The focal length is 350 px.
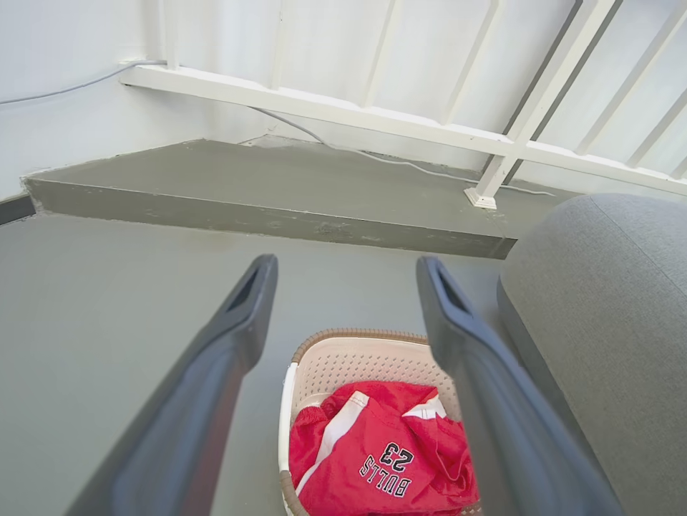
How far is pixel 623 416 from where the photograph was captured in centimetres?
43.7

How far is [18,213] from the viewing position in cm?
60.5

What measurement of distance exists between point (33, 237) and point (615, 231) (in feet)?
3.112

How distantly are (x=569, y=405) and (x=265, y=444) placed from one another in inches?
17.16

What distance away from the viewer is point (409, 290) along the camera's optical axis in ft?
2.429

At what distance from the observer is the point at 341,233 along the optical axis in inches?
30.45

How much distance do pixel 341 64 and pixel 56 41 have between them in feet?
1.935

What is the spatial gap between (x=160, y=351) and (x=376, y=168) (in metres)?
0.677

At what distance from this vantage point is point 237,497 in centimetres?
42.2

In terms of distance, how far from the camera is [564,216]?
575 millimetres

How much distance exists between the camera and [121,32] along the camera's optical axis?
1.835 feet

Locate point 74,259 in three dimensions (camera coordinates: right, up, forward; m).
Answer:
(-0.468, -0.003, 0.585)

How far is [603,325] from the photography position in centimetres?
47.6

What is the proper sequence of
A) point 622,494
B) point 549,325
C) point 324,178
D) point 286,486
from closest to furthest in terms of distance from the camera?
point 286,486
point 622,494
point 549,325
point 324,178

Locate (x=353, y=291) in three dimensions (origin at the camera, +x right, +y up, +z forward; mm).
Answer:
(20, -66, 702)

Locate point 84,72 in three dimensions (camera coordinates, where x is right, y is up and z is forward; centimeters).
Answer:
(-43.7, 31.2, 55.2)

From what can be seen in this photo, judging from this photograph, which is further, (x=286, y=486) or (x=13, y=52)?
(x=13, y=52)

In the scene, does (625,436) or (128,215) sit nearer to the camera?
(625,436)

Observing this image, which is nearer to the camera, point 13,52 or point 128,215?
point 13,52

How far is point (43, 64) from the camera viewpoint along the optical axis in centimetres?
49.9

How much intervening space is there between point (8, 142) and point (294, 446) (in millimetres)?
647

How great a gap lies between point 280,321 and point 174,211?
0.309 metres

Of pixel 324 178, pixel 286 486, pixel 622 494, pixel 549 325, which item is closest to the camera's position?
pixel 286 486
